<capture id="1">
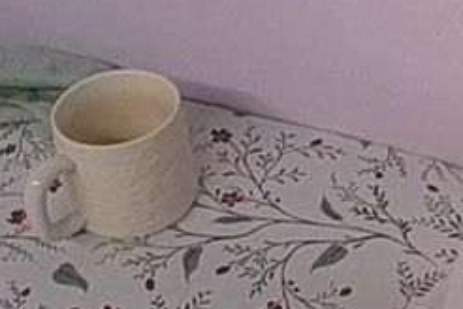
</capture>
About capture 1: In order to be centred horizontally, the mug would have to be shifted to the right.
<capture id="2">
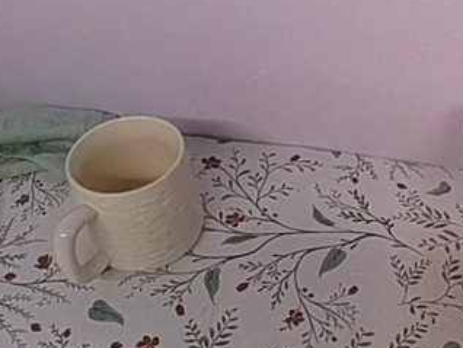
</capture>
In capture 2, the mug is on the left.
